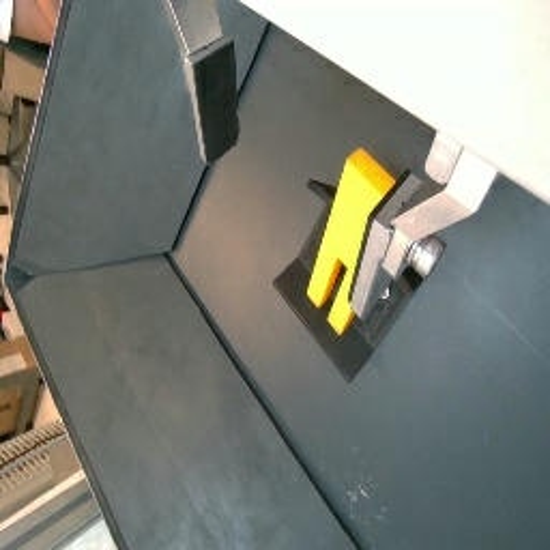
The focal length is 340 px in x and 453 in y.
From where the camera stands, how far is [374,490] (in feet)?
1.251

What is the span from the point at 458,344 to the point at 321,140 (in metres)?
0.219

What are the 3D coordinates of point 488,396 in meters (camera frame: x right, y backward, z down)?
(0.211, -0.318, 0.087)

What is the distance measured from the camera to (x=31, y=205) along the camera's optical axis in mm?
474

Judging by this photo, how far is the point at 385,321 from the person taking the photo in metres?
0.356

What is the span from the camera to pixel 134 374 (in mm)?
458

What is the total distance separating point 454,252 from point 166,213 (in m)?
0.376

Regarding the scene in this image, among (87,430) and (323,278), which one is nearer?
(323,278)

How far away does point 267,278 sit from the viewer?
43.9cm

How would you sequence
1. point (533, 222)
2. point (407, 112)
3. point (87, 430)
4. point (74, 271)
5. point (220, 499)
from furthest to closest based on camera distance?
point (74, 271) → point (87, 430) → point (220, 499) → point (407, 112) → point (533, 222)

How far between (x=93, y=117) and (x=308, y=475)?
446 mm

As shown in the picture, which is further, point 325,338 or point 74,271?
point 74,271

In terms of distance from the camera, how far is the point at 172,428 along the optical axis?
43.3cm

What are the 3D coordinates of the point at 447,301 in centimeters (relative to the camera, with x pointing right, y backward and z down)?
(17.8, -33.1, 2.0)

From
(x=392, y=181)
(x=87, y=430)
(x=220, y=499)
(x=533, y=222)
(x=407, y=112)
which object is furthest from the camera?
(x=87, y=430)

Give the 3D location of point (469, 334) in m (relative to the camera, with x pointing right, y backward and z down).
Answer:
(0.195, -0.323, 0.043)

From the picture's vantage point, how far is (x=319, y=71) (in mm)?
385

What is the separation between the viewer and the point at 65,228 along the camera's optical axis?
1.617 feet

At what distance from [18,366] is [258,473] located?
2316 mm

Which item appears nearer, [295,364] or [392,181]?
[392,181]

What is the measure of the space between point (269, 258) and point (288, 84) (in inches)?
6.37

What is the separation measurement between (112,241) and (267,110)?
0.906ft

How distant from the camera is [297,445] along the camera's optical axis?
431 millimetres
